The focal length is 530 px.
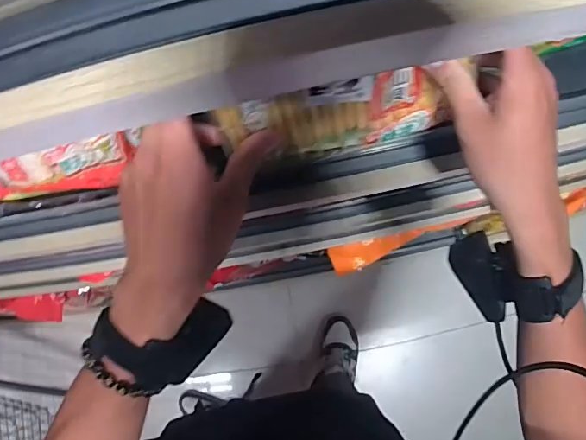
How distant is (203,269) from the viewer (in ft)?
1.084

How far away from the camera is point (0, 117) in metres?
0.167

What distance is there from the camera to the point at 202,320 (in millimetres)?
374

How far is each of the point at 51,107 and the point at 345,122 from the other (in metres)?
0.236

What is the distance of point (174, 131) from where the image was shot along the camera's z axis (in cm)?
30.2

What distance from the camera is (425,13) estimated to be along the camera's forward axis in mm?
160

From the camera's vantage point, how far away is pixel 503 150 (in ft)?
0.992

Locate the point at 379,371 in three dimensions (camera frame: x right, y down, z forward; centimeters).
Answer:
(25.8, 44.9, 152.5)

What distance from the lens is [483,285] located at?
0.371 m

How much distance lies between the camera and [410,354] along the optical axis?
169.3 cm

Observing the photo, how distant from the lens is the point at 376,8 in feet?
0.523

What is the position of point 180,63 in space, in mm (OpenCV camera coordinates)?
(-36, -50, 164)

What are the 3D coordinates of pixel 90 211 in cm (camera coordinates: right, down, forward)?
(-17.6, -0.5, 44.1)
